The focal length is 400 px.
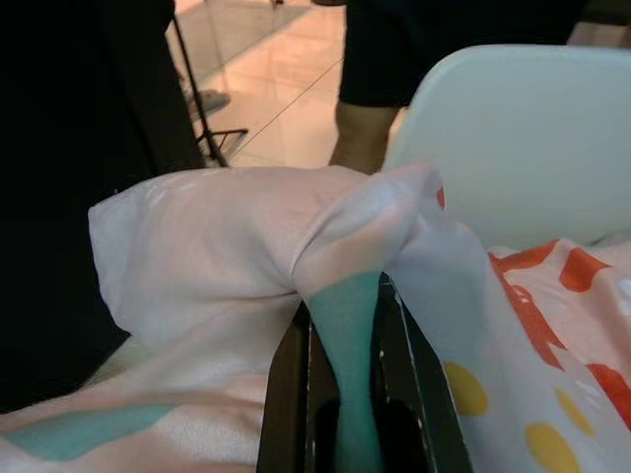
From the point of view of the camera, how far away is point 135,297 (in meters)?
0.157

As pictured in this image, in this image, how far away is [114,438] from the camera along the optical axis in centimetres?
9.7

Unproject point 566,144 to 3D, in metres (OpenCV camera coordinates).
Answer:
(0.224, -0.083, 0.362)

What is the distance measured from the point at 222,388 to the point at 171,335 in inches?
1.52

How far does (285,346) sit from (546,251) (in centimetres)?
25.1

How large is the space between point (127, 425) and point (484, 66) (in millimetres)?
375

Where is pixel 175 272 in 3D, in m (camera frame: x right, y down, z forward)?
(-0.050, 0.013, 0.140)

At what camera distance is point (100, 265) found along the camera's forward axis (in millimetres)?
178

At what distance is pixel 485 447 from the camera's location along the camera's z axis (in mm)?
89

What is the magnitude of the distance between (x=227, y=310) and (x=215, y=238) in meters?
0.024

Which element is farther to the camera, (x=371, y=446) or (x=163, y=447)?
(x=163, y=447)

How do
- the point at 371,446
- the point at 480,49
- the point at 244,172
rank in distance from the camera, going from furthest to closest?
1. the point at 480,49
2. the point at 244,172
3. the point at 371,446

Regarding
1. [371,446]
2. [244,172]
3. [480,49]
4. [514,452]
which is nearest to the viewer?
[371,446]

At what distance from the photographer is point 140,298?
0.154 metres

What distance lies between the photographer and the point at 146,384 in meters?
0.124

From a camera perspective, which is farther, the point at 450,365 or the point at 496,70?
the point at 496,70

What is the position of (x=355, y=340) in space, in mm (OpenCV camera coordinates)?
(7, 19, 73)

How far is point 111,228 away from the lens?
175mm

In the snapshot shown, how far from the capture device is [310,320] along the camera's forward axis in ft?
0.256

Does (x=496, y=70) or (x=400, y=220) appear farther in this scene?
(x=496, y=70)

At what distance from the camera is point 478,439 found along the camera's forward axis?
90 millimetres

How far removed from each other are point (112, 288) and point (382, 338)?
0.141 metres

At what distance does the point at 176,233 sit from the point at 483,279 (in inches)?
4.11
